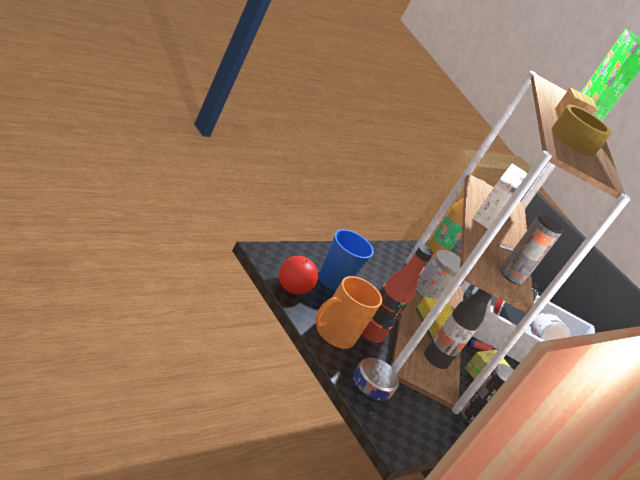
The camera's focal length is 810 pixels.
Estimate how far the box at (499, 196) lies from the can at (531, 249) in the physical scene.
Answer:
0.19m
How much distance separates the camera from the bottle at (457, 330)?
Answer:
1.63m
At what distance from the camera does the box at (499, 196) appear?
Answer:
1.63m
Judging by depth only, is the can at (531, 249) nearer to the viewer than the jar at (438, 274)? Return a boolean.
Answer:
True
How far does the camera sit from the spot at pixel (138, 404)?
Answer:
2.25m
